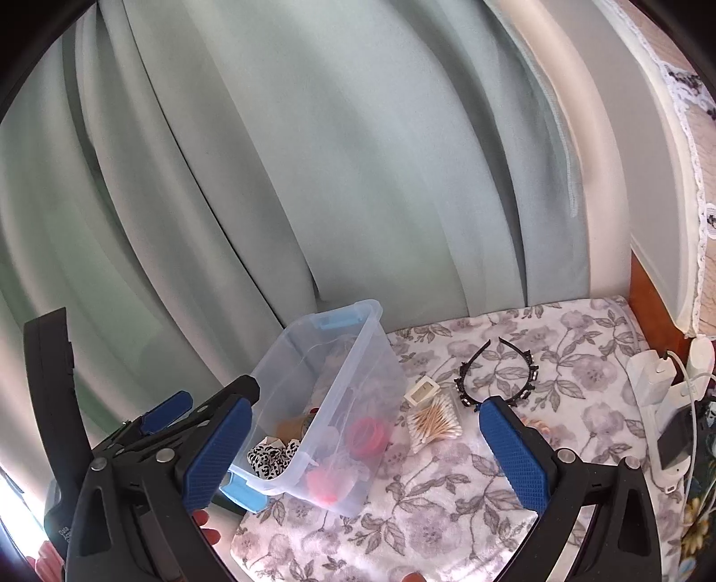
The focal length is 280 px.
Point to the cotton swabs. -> (435, 424)
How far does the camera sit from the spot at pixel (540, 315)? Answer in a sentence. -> The range from the camera to the spot at pixel (540, 315) is 16.5 inches.
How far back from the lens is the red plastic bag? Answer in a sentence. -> This photo doesn't show any red plastic bag.
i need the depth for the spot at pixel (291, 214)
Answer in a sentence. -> From the viewpoint of this photo, the spot at pixel (291, 214) is 16.6 inches away.
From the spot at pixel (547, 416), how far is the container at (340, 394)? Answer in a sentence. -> As the crow flies, the spot at pixel (547, 416) to the container at (340, 394) is 10.5 inches.
